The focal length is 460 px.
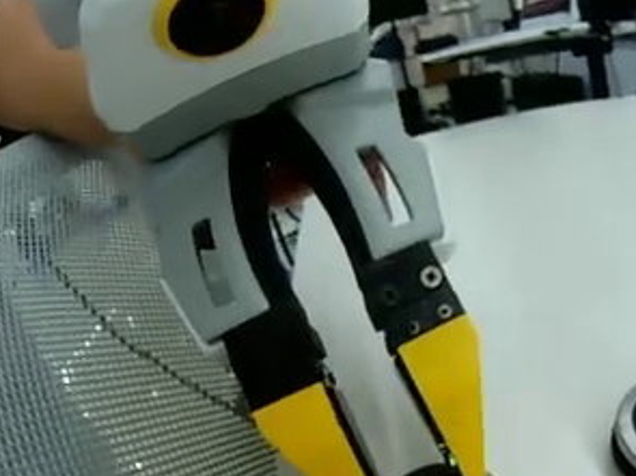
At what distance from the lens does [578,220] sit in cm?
25.5

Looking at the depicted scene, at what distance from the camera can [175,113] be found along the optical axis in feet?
0.38

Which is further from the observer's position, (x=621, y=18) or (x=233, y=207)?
(x=621, y=18)

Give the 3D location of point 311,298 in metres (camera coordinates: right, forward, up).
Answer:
(-0.004, 0.282, -0.037)

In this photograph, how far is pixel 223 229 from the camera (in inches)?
5.00

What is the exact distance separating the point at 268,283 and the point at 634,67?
2034 millimetres

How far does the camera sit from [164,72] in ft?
0.34

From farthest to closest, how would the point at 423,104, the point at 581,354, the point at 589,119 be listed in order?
the point at 423,104, the point at 589,119, the point at 581,354

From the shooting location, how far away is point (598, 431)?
4.78 inches

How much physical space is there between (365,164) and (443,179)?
0.952ft

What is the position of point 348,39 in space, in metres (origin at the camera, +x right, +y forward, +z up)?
(0.005, 0.115, 0.053)

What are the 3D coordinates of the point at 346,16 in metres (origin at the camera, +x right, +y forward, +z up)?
(0.003, 0.108, 0.057)

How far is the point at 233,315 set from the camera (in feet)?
0.39

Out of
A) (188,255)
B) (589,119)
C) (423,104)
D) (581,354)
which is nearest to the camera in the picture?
(188,255)

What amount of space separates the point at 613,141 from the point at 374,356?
0.35m

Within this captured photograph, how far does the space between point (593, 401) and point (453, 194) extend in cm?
24.1

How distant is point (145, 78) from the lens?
0.10 meters

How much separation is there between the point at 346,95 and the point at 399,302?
64 mm

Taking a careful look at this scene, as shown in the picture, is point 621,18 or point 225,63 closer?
point 225,63

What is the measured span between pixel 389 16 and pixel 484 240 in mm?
3158

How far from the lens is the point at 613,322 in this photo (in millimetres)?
165

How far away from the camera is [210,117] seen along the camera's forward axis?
0.13 m

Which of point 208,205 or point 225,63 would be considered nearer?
point 225,63
